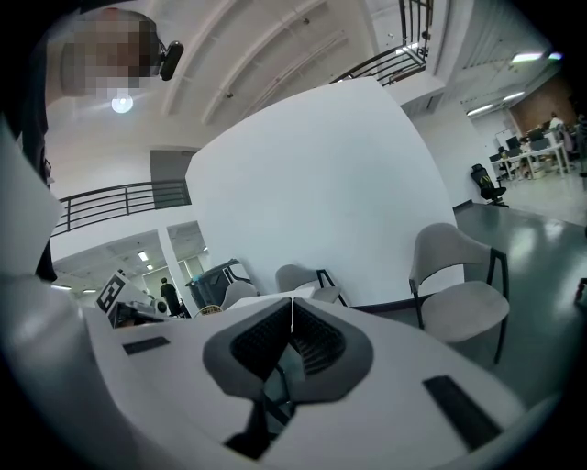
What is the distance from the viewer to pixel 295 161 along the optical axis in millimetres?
1303

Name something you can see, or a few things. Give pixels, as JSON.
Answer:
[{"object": "chair", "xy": [457, 292]}]

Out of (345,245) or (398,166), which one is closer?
(398,166)

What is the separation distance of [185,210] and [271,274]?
2828 millimetres

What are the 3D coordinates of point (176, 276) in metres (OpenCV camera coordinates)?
(-2.494, 0.961, 2.349)

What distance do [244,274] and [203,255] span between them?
4605mm

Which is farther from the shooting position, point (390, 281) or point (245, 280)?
point (245, 280)

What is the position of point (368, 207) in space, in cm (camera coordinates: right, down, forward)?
(61.3, -19.5, 104.9)

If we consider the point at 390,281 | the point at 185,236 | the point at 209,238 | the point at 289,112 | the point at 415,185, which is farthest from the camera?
the point at 185,236

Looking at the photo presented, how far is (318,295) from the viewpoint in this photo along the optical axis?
48.74 inches

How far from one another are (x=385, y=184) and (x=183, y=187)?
4456mm

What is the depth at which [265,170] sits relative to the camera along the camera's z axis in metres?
1.531

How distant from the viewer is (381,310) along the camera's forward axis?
111.9 cm

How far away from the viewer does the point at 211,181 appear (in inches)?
89.84

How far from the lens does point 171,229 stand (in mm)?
2704

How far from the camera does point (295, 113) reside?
1.167 meters

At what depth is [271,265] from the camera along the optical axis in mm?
1829

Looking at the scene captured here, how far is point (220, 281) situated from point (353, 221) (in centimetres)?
169.4
